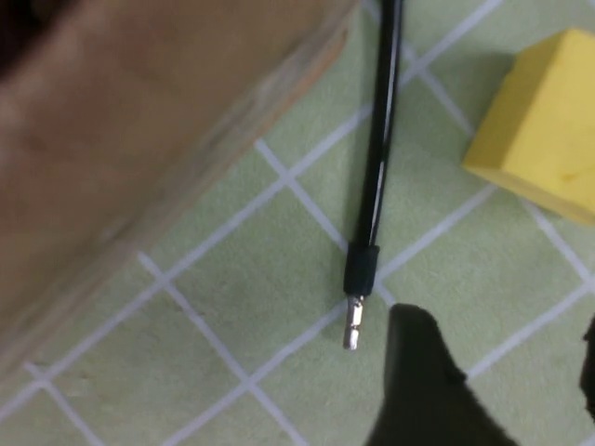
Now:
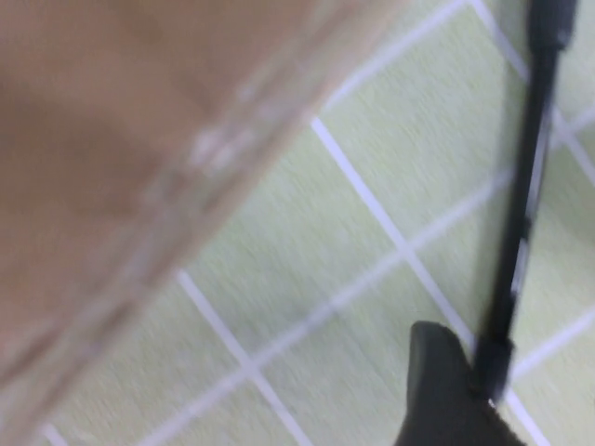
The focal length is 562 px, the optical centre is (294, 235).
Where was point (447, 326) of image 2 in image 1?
[327, 240]
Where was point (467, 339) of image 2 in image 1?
[346, 251]
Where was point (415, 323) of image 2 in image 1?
on the gripper
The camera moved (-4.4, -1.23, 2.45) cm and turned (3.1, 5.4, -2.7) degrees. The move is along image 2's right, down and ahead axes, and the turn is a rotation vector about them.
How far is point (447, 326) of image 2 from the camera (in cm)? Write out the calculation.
Match in image 1: (327, 240)
Lens distortion: small
Without the rotation = (327, 240) rotated by (-3.1, -5.4, 2.7) degrees = (273, 271)
Parallax in x = 273 − 447 = -174 px
Pixels from centre = 273 − 294 = -21 px
Depth = (focal length × move right − pixels from centre × move ahead) / parallax = (562 × (-4.4) − (-21) × 2.45) / (-174) = (-2472.8 − (-51.45)) / (-174) = -2421.35 / (-174) = 13.9 cm
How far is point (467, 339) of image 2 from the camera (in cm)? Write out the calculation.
Match in image 1: (346, 251)
Lens distortion: small
Without the rotation = (346, 251) rotated by (-3.1, -5.4, 2.7) degrees = (291, 283)
Parallax in x = 291 − 467 = -176 px
Pixels from centre = 291 − 294 = -3 px
Depth = (focal length × move right − pixels from centre × move ahead) / parallax = (562 × (-4.4) − (-3) × 2.45) / (-176) = (-2472.8 − (-7.35)) / (-176) = -2465.45 / (-176) = 14.0 cm
